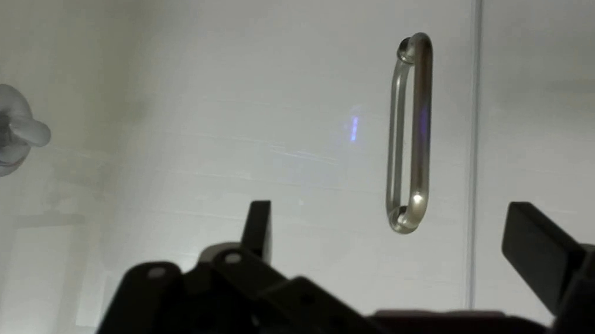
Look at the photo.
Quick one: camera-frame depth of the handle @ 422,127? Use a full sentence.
The handle @ 422,127 has a depth from the camera of 43.8 centimetres.
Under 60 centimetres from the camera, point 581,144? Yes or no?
No.
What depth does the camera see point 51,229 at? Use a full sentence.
Relative to the camera, point 51,229 sits at a depth of 103.4 centimetres.
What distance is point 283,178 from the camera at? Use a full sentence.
From the look of it, point 283,178 is 114.7 centimetres from the camera.
